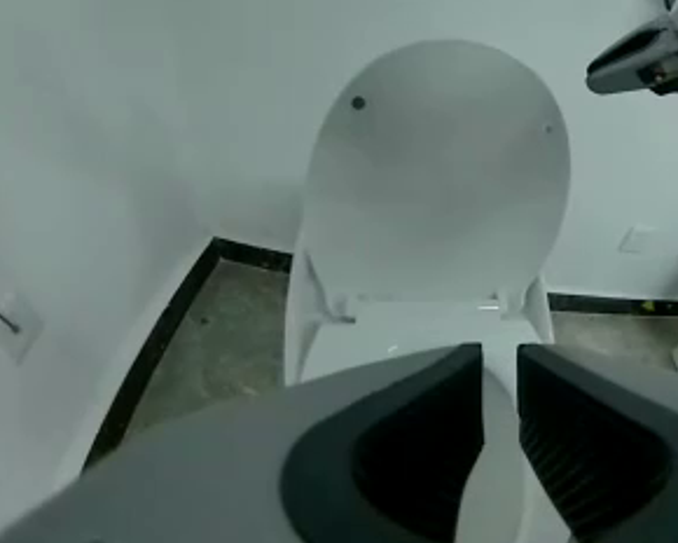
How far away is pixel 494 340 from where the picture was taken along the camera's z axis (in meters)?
0.522

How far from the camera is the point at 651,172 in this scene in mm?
614

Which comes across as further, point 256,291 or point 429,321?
point 256,291

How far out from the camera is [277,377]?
1.010 m

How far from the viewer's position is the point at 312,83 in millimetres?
744

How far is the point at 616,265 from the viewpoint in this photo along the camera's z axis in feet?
2.836

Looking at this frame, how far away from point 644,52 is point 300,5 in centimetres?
66.3

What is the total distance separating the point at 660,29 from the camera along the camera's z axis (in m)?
0.185

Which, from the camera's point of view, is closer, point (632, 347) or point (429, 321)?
point (429, 321)

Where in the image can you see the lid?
(443, 157)

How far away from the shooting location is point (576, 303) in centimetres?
100.8

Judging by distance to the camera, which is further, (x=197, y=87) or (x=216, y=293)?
(x=216, y=293)

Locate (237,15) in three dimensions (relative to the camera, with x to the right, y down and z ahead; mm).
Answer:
(-265, -519, 684)

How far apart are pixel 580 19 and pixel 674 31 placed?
1.361 ft

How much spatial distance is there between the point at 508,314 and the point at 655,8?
0.685 m

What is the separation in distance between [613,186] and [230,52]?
992 millimetres

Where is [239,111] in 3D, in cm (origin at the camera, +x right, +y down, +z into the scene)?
(-26.2, -36.9, 85.6)

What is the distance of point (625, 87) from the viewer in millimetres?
233
